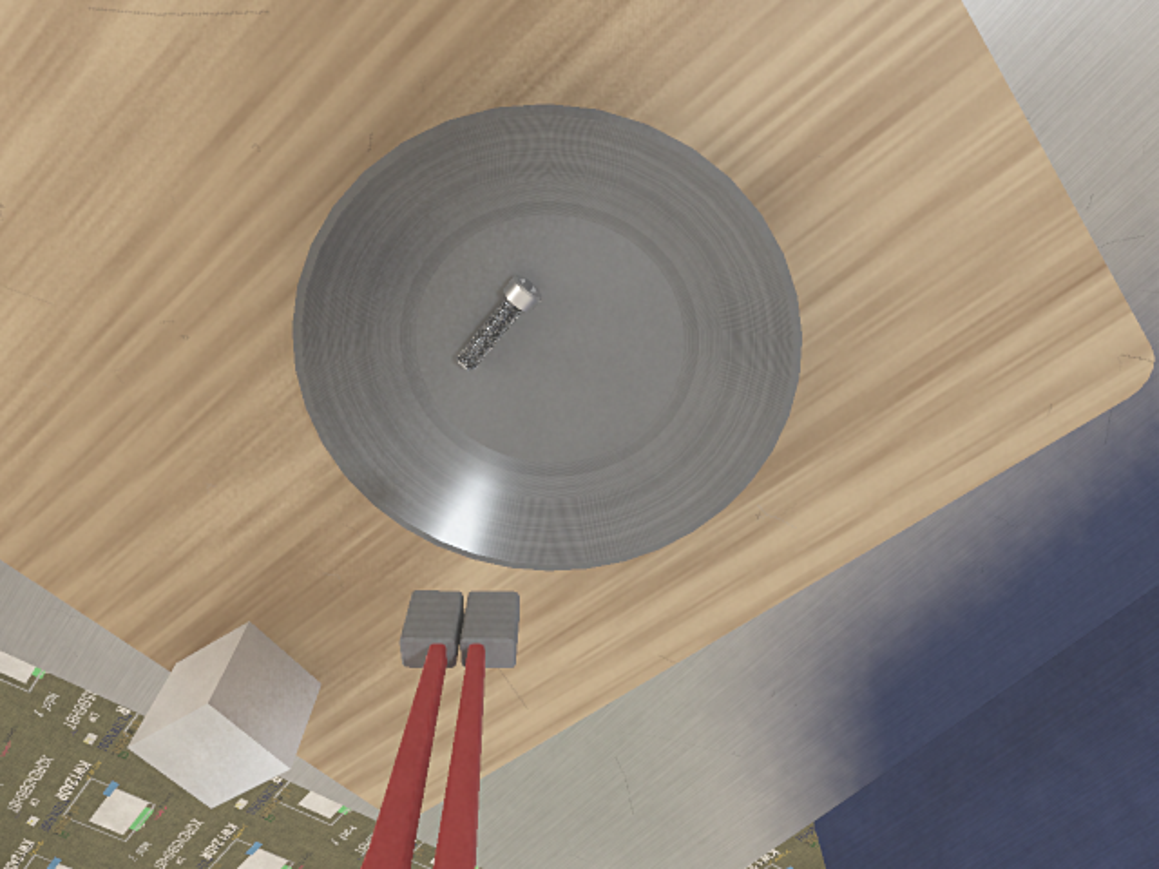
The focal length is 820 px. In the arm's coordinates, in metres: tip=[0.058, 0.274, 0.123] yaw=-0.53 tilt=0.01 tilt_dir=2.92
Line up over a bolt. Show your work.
Bolt: at (500, 321)
Going straight down, the gripper lands at: (515, 332)
Gap right in the picture: about -0.005 m
Gap up in the picture: about 0.008 m
Picture right, in the arm's axes = (cos(yaw), sin(yaw)) = (cos(-0.53), sin(-0.53)) = (0.863, -0.506)
Picture up, in the arm's axes = (-sin(yaw), cos(yaw)) = (0.506, 0.863)
Move = gap right * picture right + gap up * picture up = -0.005 * (0.863, -0.506) + 0.008 * (0.506, 0.863) = (0.000, 0.009) m
Target = tip + move = (0.058, 0.274) + (0.000, 0.009) = (0.058, 0.283) m
Length of the move = sqrt(0.000^2 + 0.009^2) = 0.009 m
Lined up to begin with (within 0.02 m)? 0.009 < 0.02, so yes
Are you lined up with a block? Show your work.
Block: at (229, 717)
Going straight down, the gripper lands at: (515, 332)
Gap right in the picture: about -0.118 m
Gap up in the picture: about -0.156 m
Picture right, in the arm's axes = (cos(yaw), sin(yaw)) = (cos(-0.53), sin(-0.53)) = (0.863, -0.506)
Picture up, in the arm's axes = (-sin(yaw), cos(yaw)) = (0.506, 0.863)
Move = gap right * picture right + gap up * picture up = -0.118 * (0.863, -0.506) + (-0.156) * (0.506, 0.863) = (-0.181, -0.075) m
Target = tip + move = (0.058, 0.274) + (-0.181, -0.075) = (-0.123, 0.199) m
Length of the move = sqrt((-0.181)^2 + (-0.075)^2) = 0.196 m
Lined up (within 0.02 m)? 0.196 >= 0.02, so no
